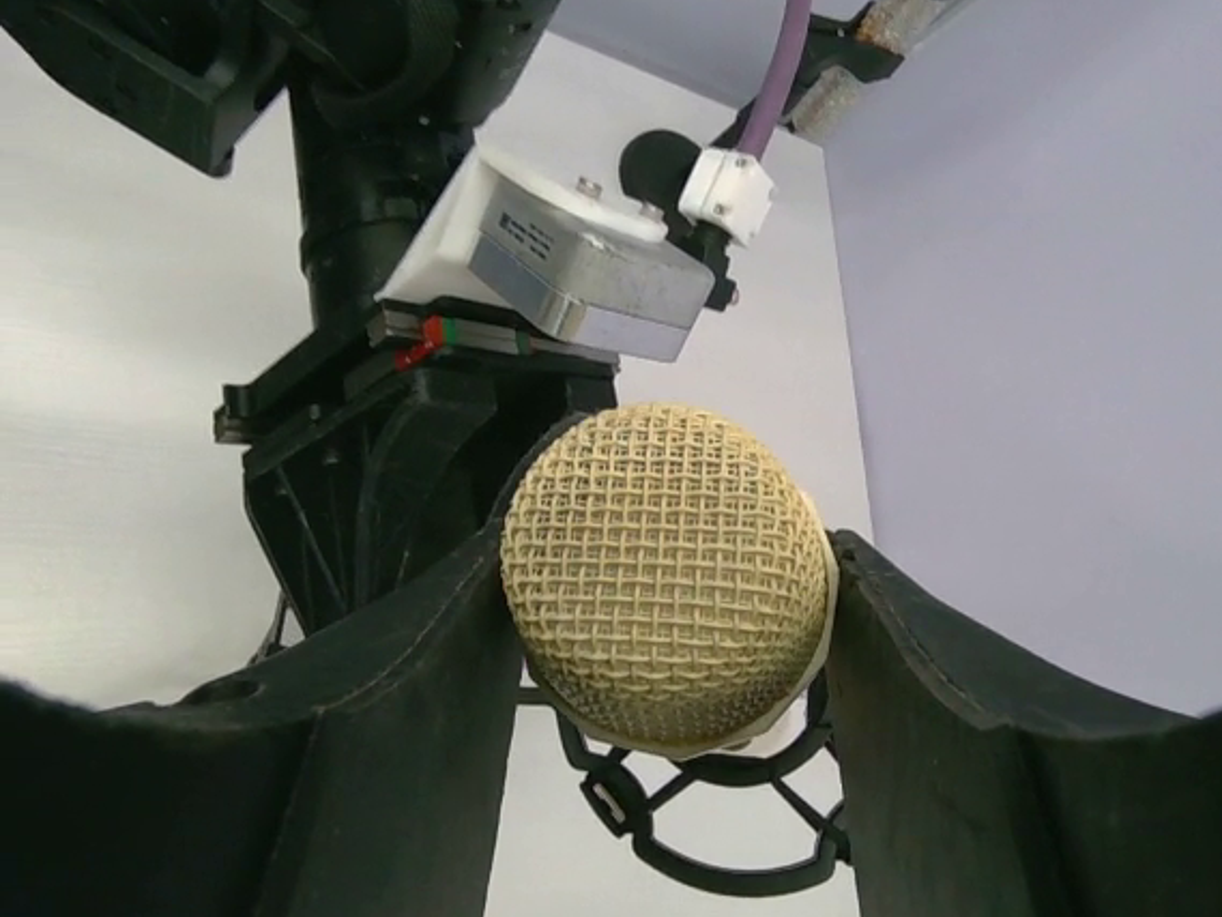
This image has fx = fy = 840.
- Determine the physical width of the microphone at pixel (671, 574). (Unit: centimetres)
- 4.5 centimeters
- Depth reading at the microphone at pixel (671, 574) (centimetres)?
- 11.2 centimeters
